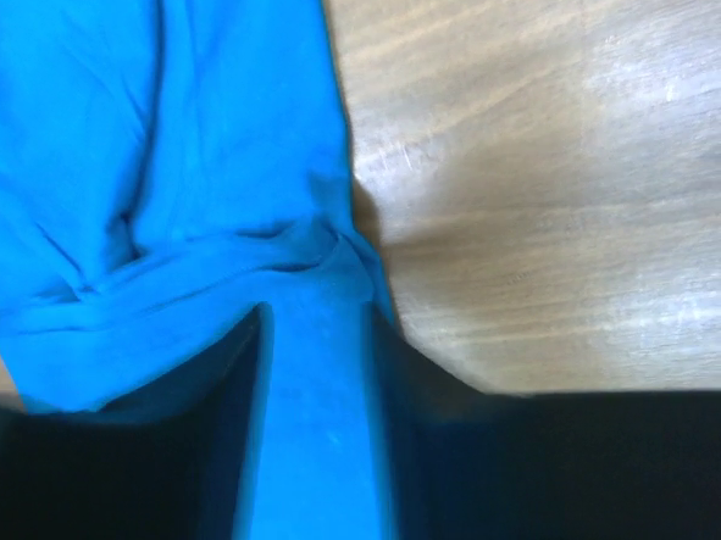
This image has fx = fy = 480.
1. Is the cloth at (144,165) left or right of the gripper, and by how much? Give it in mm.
Roughly 72 mm to the left.
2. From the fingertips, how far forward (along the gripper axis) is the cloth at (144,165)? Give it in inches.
2.9 in in the pointing direction.
